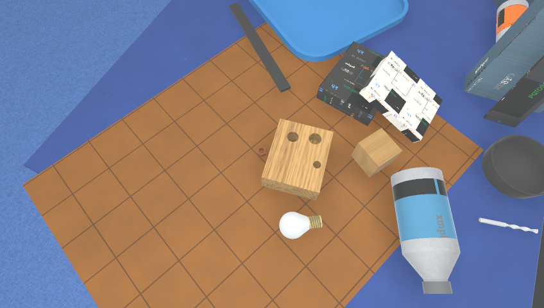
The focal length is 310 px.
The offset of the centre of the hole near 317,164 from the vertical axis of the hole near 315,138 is 4 cm.
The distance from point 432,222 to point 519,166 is 21 cm.
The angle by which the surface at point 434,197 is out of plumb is 86°.
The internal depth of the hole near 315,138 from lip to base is 2 cm.
